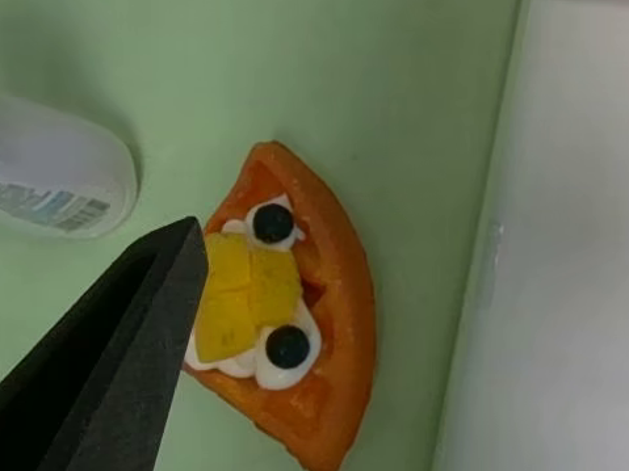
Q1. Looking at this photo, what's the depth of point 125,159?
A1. Close to 0.337 meters.

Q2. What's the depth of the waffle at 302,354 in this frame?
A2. It's 0.263 meters away.

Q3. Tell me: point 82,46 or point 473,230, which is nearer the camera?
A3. I'd say point 473,230.

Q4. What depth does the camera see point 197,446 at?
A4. About 0.318 meters from the camera.

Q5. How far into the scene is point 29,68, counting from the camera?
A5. 0.373 meters from the camera.

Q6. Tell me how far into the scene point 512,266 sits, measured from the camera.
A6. About 0.293 meters from the camera.

